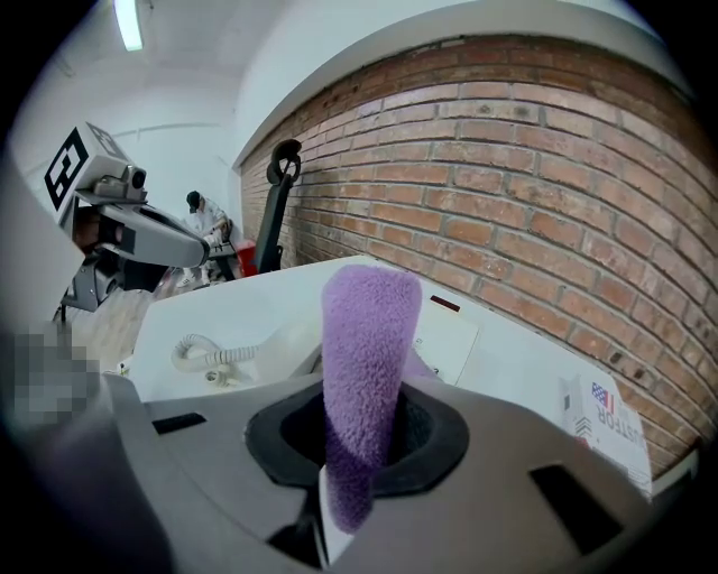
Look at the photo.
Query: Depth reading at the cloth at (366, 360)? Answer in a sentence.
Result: Looking through the camera, the cloth at (366, 360) is about 6 cm away.
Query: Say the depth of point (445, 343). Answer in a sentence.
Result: The estimated depth of point (445, 343) from the camera is 16 cm.
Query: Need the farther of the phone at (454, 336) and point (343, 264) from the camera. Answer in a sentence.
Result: Out of the phone at (454, 336) and point (343, 264), the one further from the camera is point (343, 264).
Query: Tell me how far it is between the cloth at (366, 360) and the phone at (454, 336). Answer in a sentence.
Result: In the real scene, the cloth at (366, 360) and the phone at (454, 336) are separated by 14 cm, point to point.
